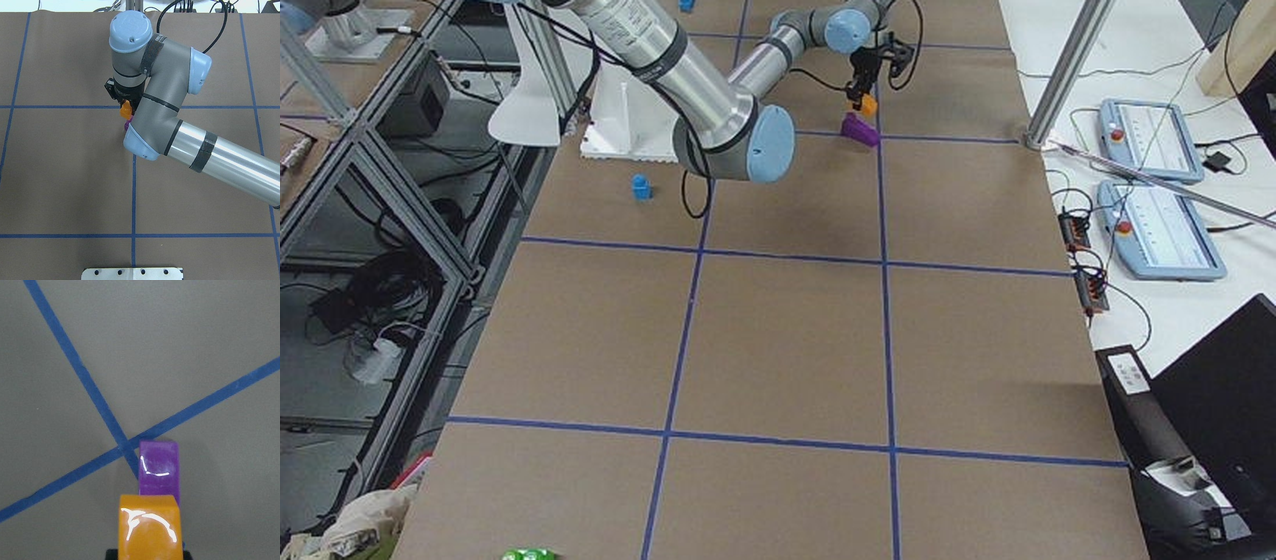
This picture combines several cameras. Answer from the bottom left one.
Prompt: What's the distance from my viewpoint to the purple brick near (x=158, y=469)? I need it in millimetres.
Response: about 211 mm

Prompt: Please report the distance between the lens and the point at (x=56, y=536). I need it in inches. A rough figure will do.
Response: about 9 in

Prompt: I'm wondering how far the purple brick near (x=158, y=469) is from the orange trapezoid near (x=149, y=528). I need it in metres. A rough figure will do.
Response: about 0.07 m

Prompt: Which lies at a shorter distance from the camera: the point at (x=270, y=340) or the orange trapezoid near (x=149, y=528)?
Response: the orange trapezoid near (x=149, y=528)

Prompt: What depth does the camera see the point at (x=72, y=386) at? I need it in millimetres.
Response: about 235 mm

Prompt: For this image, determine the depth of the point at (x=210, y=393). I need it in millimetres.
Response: about 235 mm

